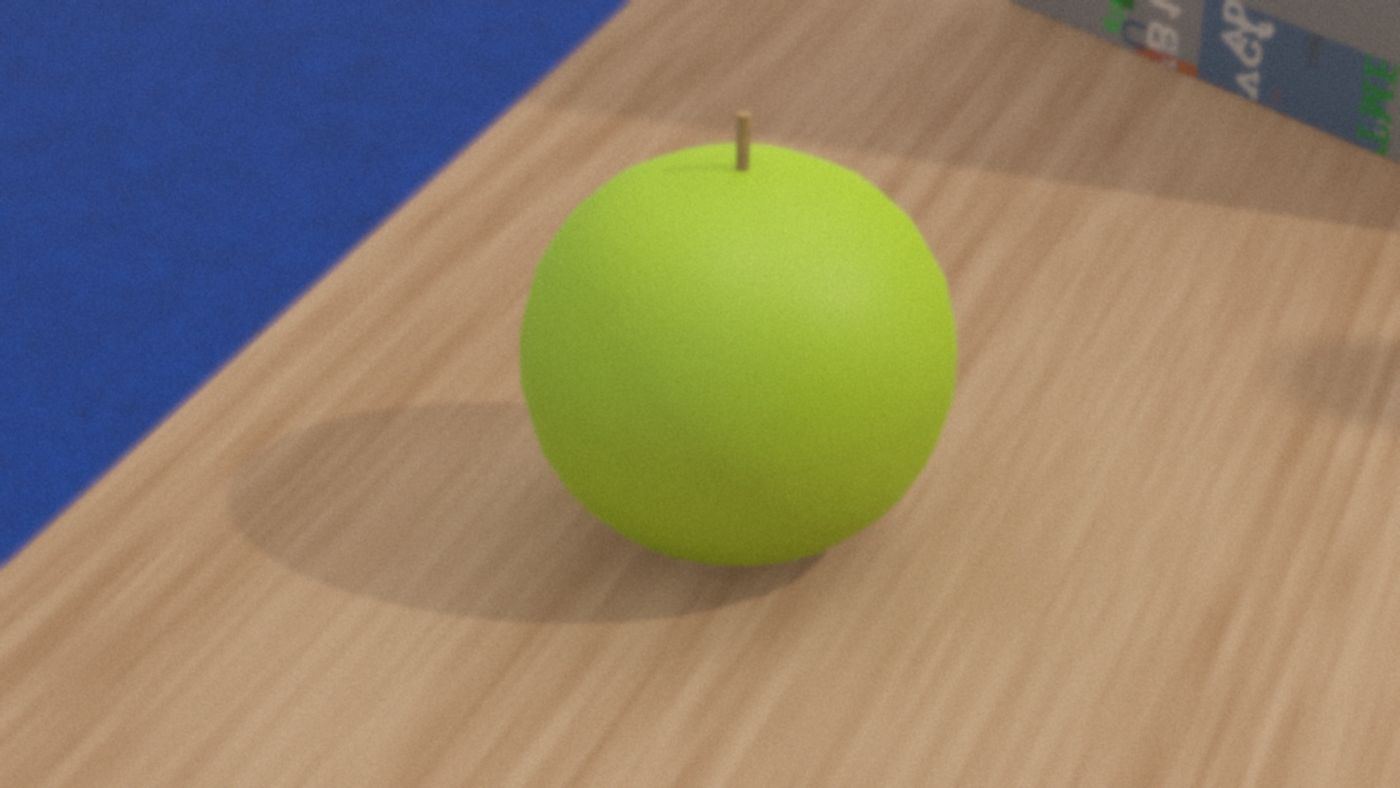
**Question:** From where the camera stands, is point (266, 394) or point (259, 6) closer?
1. point (266, 394) 2. point (259, 6)
**Answer:** 1

**Question:** Does point (1172, 225) lie farther from the camera than point (17, 714)?
1. No 2. Yes
**Answer:** 2

**Question:** Quick one: point (703, 183) or point (211, 189), which is farther out from the camera?
1. point (703, 183) 2. point (211, 189)
**Answer:** 2

**Question:** the depth at point (825, 372)?
1. 51 cm 2. 104 cm
**Answer:** 1

